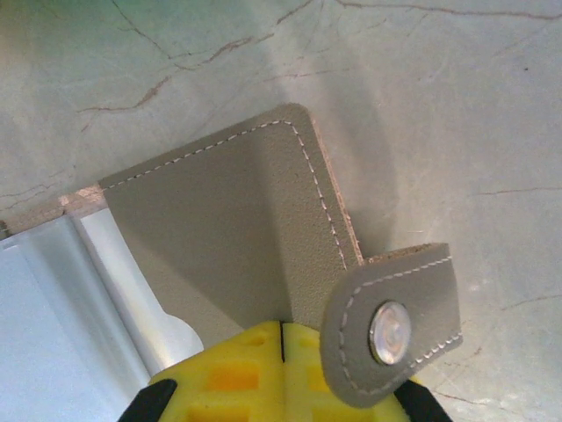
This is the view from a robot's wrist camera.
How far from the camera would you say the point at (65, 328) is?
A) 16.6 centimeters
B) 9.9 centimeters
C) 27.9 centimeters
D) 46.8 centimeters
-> B
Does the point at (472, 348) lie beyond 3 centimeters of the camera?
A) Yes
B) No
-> A
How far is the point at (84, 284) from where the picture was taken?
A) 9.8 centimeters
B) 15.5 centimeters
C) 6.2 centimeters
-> A
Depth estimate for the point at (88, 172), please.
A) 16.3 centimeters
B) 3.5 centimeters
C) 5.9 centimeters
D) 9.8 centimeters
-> D
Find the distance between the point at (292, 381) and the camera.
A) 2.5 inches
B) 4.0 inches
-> A
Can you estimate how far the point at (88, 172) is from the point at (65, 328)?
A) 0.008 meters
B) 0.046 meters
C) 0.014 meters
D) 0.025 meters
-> B
